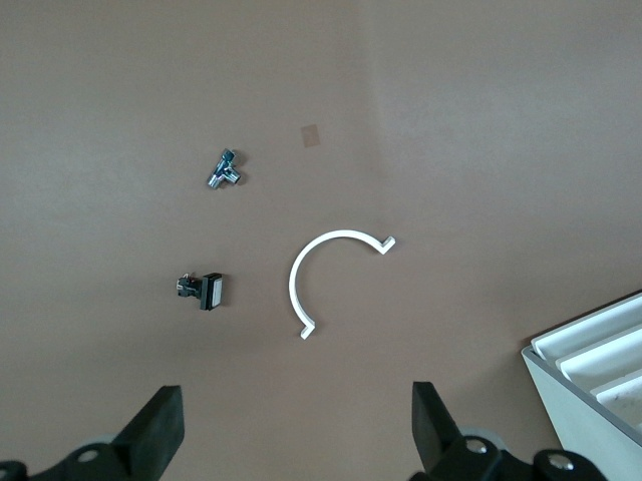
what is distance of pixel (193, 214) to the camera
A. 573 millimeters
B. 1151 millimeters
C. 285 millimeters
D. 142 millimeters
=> A
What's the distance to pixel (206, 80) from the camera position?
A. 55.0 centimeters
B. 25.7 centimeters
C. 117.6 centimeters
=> A
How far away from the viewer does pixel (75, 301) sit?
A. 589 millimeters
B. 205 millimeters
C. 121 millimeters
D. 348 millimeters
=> A
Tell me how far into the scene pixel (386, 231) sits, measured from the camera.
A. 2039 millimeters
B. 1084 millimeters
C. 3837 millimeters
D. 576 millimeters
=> D
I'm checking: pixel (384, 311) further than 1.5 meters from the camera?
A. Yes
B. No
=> B
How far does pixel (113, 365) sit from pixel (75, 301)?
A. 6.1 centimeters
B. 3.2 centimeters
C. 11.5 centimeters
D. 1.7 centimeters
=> C
